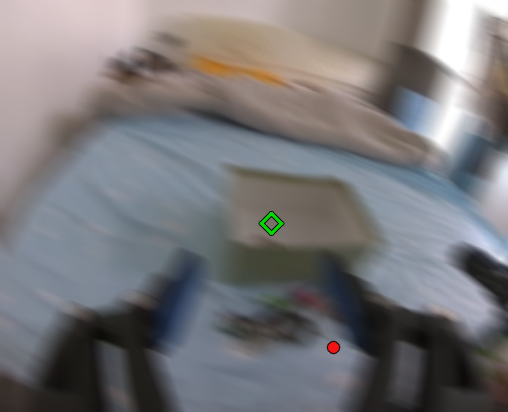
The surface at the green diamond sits eighteen inches from the camera.
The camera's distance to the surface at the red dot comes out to eleven inches.
